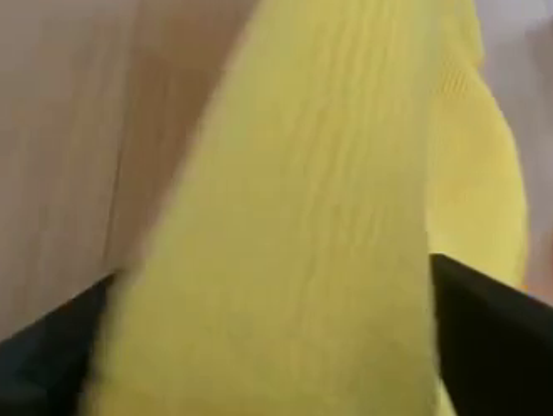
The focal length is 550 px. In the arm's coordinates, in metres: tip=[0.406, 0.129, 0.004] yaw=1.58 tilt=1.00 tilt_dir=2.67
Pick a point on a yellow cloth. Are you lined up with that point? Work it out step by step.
Yellow cloth: at (302, 218)
Where the gripper would land, going straight down: (303, 274)
Error right in the image ≈ -0.019 m
Error up in the image ≈ -0.001 m
Image right, in the arm's axes = (cos(yaw), sin(yaw)) = (cos(1.58), sin(1.58)) = (-0.009, 1.000)
Image up, in the arm's axes = (-sin(yaw), cos(yaw)) = (-1.000, -0.009)
Move = error right · image right + error up · image up = -0.019 · (-0.009, 1.000) + (-0.001) · (-1.000, -0.009) = (0.001, -0.019) m
Target = tip + move = (0.406, 0.129) + (0.001, -0.019) = (0.407, 0.110) m
Distance to move = √(0.001² + (-0.019)²) = 0.019 m
Lined up (within 0.02 m)? 0.019 < 0.02, so yes
